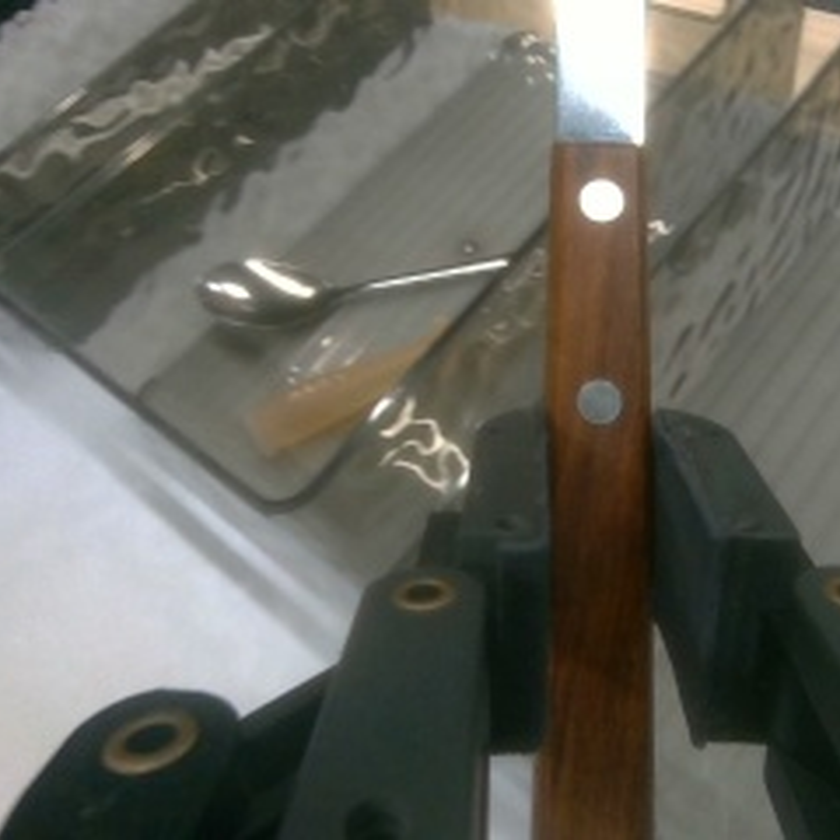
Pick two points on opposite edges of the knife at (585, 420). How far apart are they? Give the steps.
True span: about 1.1 cm
Edges: (551, 420), (649, 420)
Apparent span = 649 - 551 = 98 px
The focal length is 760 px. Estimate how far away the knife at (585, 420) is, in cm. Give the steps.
Distance = focal length * true span / apparent span = 760 * 1.1 / 98 = 8.5 cm
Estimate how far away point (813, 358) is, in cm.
25.4
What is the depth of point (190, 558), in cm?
26.0
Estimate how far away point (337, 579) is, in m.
0.247
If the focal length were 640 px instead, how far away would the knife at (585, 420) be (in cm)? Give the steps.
Distance = focal length * true span / apparent span = 640 * 1.1 / 98 = 7.2 cm
